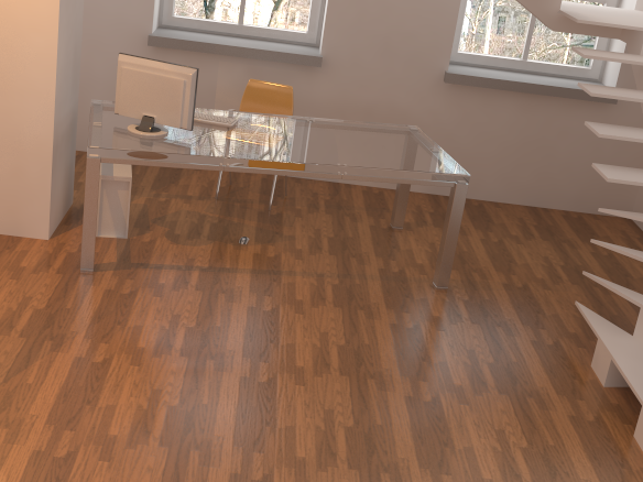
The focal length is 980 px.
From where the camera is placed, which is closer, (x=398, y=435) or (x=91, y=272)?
(x=398, y=435)

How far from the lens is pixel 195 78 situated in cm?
563

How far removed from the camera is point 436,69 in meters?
7.56

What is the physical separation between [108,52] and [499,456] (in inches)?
180

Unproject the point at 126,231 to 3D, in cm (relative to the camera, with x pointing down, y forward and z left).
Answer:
(-6, 612, 124)

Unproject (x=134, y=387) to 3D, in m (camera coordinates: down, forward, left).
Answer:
(0.68, 4.47, 0.86)

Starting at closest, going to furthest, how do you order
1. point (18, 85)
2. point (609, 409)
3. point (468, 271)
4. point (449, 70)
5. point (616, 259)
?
point (609, 409)
point (18, 85)
point (468, 271)
point (616, 259)
point (449, 70)

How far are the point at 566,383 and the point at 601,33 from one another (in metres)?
2.82

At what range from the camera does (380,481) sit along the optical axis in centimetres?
408

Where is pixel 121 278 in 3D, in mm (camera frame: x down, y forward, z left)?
(218, 5559, 1147)

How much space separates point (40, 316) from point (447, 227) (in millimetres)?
2456

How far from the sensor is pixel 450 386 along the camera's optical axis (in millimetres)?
4928

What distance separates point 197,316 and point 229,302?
0.92 ft

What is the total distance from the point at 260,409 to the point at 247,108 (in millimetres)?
3233

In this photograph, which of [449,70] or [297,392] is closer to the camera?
[297,392]

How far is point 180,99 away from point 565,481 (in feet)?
9.75

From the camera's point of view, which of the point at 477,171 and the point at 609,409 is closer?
the point at 609,409

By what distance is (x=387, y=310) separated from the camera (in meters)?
5.67

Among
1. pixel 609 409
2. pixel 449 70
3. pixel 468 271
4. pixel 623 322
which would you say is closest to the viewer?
pixel 609 409

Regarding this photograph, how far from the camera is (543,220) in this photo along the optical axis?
7668 mm

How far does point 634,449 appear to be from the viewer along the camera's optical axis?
4622 mm

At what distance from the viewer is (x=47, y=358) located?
461 centimetres

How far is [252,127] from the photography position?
6.19m
